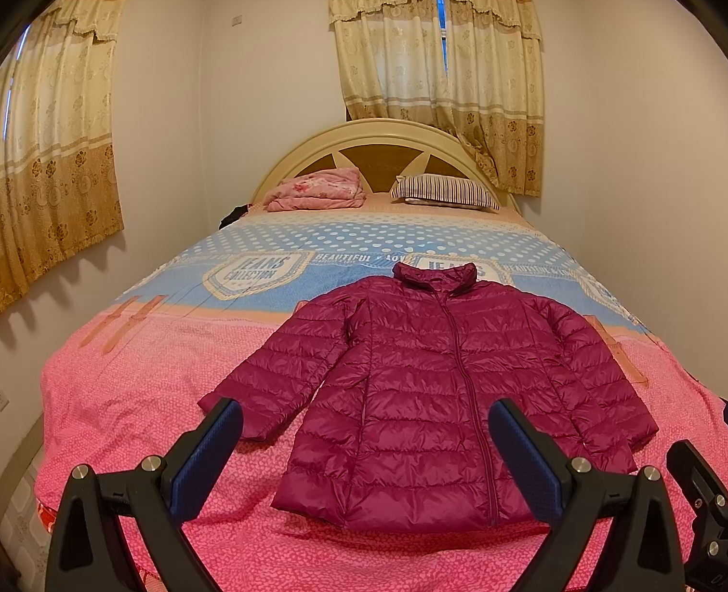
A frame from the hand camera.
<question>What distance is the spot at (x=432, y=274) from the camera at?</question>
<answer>76 centimeters</answer>
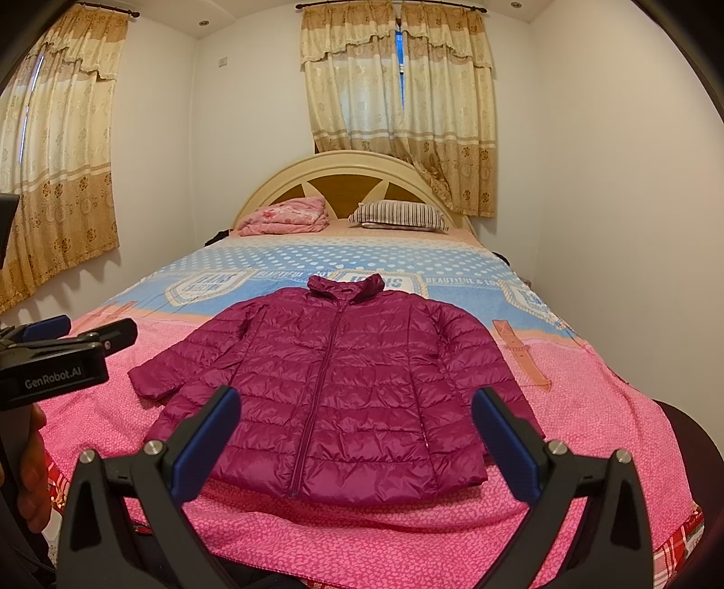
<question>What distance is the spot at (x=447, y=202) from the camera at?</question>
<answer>187 centimeters</answer>
